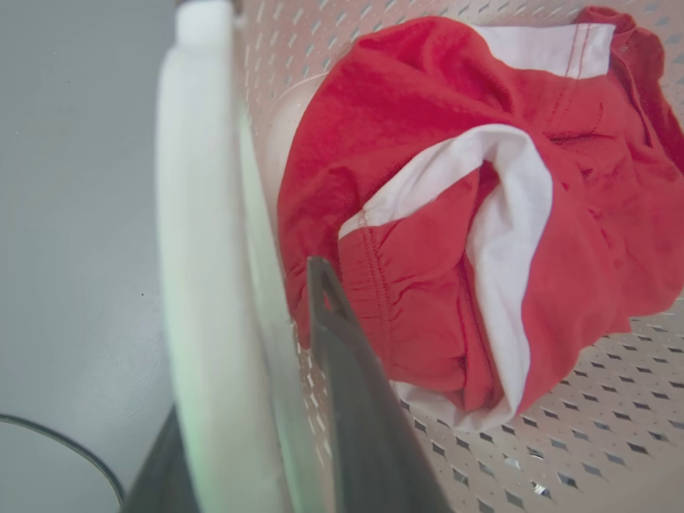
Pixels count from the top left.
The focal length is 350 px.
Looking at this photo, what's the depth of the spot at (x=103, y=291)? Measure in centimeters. 35.1
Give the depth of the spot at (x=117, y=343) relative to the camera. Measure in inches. 14.0
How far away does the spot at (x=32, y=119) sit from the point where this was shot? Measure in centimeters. 31.8
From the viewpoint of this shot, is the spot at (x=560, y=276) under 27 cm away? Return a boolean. true
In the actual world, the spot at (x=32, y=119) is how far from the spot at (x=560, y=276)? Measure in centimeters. 48.1
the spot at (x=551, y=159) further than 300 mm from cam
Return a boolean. false
